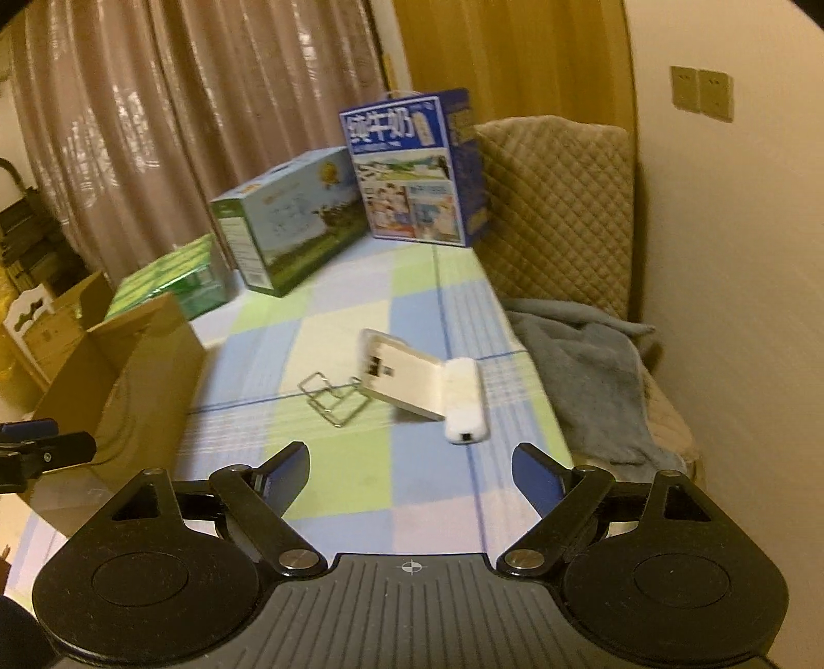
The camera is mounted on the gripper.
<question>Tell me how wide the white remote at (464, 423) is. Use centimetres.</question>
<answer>4.1</answer>
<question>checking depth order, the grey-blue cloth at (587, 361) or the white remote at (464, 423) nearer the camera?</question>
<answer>white remote</answer>
